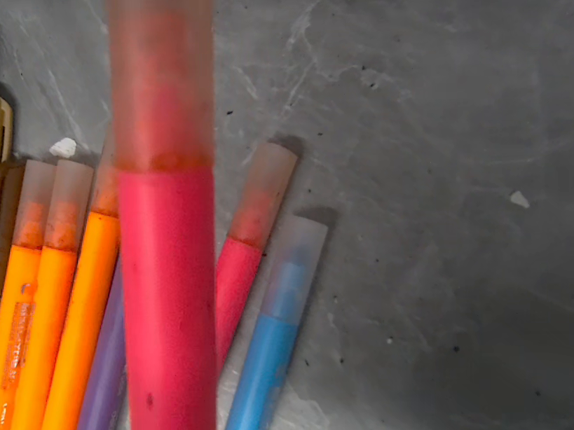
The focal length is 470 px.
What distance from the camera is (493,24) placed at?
0.617 ft

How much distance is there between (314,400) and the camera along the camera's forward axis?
18.0 cm

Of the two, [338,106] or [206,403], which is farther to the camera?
[338,106]

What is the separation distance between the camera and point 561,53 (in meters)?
0.18

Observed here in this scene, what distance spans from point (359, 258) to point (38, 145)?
0.15 meters

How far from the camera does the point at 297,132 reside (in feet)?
0.62

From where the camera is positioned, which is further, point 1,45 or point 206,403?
point 1,45

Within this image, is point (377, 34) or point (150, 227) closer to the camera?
point (150, 227)

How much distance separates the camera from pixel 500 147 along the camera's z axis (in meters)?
0.18

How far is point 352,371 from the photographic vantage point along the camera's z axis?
0.18 metres

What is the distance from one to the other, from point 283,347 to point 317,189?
0.187ft

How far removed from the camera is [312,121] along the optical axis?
0.19 meters

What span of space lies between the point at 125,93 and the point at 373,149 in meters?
0.13

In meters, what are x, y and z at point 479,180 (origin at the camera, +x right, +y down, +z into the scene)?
(0.062, -0.010, 0.183)

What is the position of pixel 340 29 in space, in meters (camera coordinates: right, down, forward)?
(0.017, -0.064, 0.193)

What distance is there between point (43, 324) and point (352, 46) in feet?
0.52

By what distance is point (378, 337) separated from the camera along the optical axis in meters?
0.18
